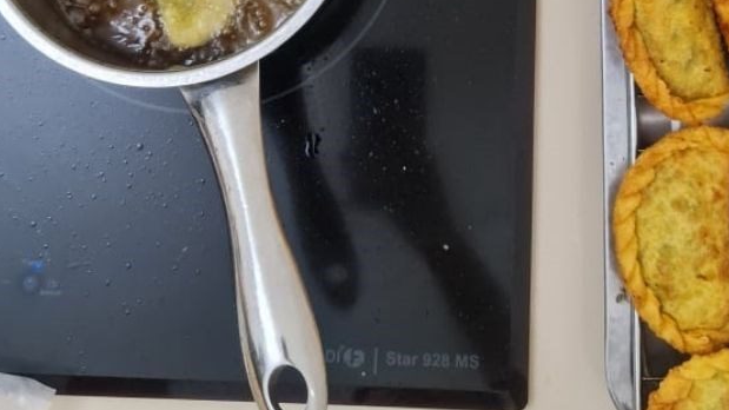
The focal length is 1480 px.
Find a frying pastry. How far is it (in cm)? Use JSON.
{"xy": [682, 239], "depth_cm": 72.7}
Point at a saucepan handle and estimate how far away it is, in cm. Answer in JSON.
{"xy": [260, 263], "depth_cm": 61.1}
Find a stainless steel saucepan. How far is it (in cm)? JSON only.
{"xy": [211, 81], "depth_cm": 61.8}
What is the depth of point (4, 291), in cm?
72.4
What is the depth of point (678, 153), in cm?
73.0
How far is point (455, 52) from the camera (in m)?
0.74
